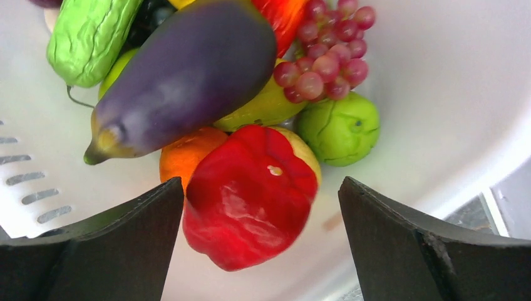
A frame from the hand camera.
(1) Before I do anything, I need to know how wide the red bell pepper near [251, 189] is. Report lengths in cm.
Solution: approx. 7.8 cm
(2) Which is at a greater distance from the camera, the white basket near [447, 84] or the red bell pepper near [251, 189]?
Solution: the white basket
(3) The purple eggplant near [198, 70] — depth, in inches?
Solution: approx. 6.1 in
